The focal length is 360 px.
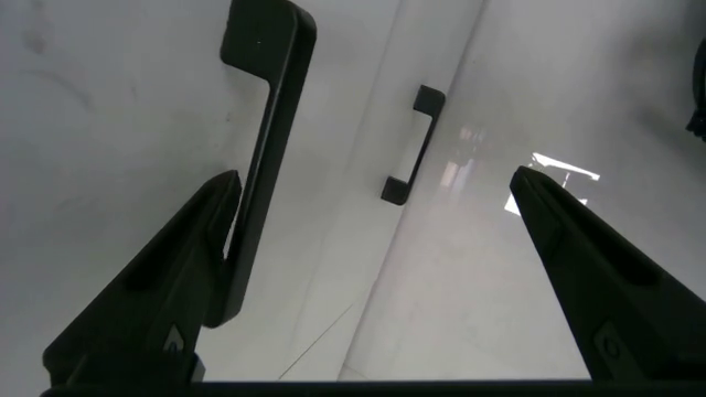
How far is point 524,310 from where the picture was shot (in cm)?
50.9

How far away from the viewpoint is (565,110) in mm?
452

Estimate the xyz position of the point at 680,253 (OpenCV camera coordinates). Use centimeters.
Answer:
(39.8, 6.1, 44.8)

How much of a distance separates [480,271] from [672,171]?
25.5 centimetres

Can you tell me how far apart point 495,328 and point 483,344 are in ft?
0.11

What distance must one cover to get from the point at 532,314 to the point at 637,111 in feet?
0.95

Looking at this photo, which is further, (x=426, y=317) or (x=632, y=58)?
(x=426, y=317)

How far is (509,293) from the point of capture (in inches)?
20.08

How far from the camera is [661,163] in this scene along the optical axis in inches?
17.19

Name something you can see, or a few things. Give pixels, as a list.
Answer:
- drawer handle [263,143]

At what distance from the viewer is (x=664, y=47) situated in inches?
16.45

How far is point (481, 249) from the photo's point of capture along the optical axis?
50.8 cm

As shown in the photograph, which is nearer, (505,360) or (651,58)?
(651,58)

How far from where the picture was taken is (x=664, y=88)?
0.42m

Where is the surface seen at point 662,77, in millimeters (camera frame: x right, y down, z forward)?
(355, -146, 423)

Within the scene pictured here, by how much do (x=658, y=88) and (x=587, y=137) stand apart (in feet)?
0.29

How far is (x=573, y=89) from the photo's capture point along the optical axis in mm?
446
